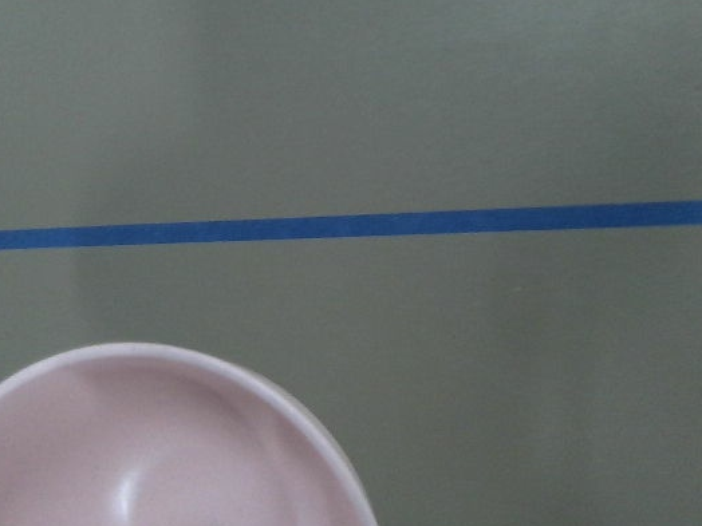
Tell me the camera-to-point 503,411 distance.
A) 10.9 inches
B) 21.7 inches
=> A)
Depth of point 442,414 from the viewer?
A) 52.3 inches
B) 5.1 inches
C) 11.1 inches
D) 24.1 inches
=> C)
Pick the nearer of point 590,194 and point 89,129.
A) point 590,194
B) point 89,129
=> A)
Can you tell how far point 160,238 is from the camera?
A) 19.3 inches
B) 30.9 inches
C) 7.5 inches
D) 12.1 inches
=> D)
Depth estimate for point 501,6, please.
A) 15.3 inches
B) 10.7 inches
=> B)
